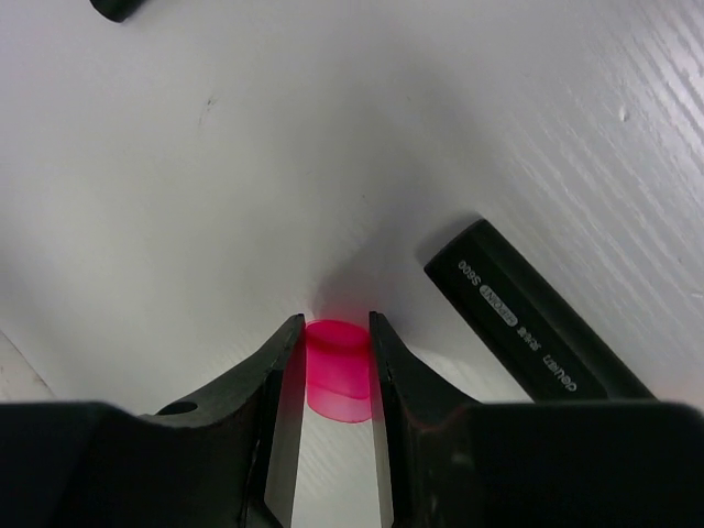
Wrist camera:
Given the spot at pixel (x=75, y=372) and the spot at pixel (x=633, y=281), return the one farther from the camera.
That would be the spot at pixel (x=75, y=372).
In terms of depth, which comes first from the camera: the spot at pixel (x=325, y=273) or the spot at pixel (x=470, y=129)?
The spot at pixel (x=470, y=129), by the look of it.
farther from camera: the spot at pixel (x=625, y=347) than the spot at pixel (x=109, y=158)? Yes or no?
No
